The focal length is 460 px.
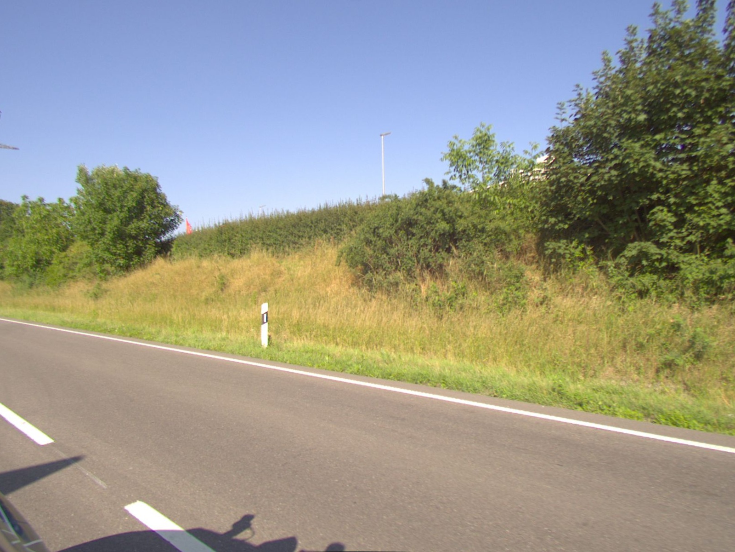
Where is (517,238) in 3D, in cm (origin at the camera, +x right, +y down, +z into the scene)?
(355, -87, 1091)

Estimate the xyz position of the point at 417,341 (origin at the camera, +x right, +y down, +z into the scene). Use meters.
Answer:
(0.97, 1.24, 8.96)

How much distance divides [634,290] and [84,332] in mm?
15159

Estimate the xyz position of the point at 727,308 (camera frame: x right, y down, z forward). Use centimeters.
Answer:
(573, 50, 741)

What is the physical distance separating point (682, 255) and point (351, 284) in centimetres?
871

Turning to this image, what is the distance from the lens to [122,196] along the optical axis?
27.1m

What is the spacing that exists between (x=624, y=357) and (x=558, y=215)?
16.6 feet

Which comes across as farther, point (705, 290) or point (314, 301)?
point (314, 301)

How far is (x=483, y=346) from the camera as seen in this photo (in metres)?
8.75

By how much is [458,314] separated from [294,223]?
41.1ft

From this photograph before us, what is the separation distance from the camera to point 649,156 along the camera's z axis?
838 centimetres

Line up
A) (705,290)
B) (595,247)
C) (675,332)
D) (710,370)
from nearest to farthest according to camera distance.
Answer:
(710,370) < (675,332) < (705,290) < (595,247)

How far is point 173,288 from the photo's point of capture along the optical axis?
67.5 ft

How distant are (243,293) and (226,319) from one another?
336 cm

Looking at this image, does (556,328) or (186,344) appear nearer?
(556,328)

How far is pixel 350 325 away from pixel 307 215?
35.6 feet

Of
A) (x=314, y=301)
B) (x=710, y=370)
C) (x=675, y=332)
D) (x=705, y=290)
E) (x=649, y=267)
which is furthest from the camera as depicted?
(x=314, y=301)

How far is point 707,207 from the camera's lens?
836cm

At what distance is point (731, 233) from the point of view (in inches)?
363

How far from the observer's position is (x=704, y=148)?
7.73m

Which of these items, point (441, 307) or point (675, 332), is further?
point (441, 307)

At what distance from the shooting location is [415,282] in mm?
12520

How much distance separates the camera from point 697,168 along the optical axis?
8622 millimetres
